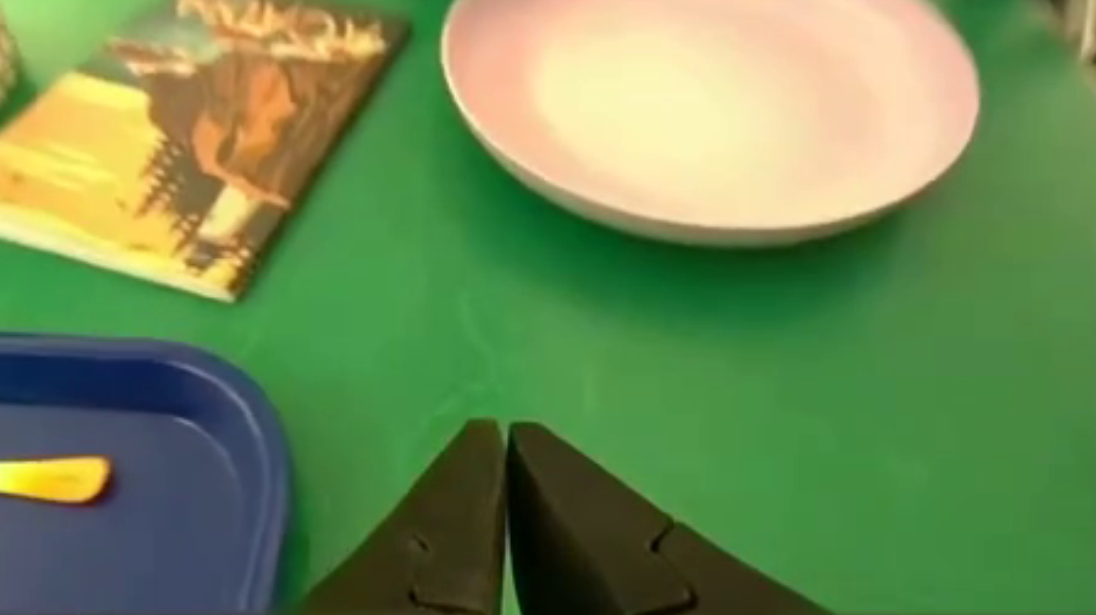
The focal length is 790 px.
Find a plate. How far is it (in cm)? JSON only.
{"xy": [711, 79], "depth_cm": 47.9}
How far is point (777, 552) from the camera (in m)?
0.292
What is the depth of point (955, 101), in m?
0.411
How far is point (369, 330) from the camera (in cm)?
36.1
